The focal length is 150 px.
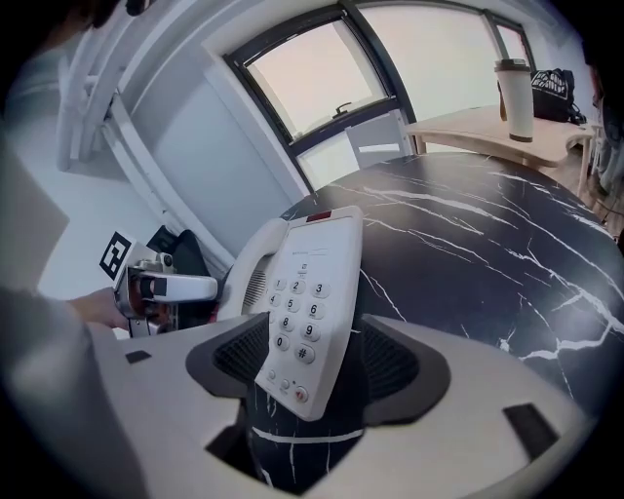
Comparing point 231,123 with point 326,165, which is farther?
point 326,165

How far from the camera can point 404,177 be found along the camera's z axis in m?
0.291

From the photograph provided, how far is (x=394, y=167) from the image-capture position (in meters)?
0.358

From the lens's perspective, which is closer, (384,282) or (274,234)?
(384,282)

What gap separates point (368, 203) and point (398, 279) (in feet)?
0.628

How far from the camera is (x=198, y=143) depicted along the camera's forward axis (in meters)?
0.645

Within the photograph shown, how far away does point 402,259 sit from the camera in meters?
0.159

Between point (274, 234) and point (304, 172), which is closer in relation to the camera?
point (274, 234)

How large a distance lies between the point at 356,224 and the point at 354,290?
2.62 inches

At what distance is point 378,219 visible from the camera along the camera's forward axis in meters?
0.233

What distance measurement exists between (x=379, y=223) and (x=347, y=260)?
5.25 inches

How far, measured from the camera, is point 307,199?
1.649ft

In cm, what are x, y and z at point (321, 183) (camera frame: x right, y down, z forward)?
(7.2, -50.5, 113.6)

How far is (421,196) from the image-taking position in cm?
21.7

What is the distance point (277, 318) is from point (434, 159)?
482 millimetres

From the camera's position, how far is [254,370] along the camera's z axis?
0.068 m

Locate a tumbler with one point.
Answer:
(514,87)

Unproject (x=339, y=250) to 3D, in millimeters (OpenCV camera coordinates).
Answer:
(26, 5, 140)
